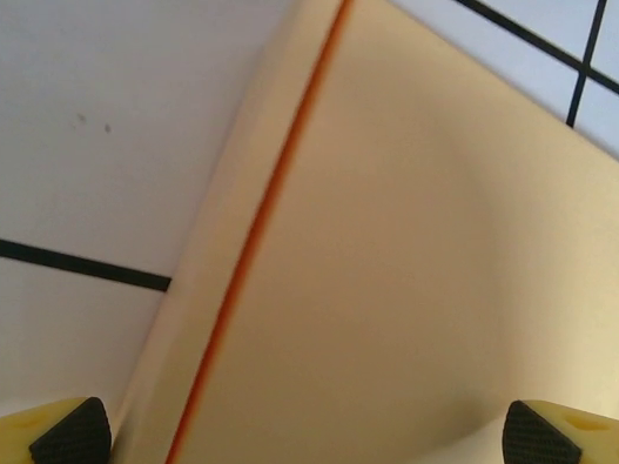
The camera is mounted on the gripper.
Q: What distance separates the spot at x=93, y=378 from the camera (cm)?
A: 10.6 centimeters
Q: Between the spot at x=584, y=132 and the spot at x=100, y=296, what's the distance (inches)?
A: 6.3 inches
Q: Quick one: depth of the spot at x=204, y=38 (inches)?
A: 4.4 inches
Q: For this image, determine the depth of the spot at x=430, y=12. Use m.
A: 0.135 meters
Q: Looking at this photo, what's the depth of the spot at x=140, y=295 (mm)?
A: 109 millimeters
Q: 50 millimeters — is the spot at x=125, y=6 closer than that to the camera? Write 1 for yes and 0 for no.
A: 0
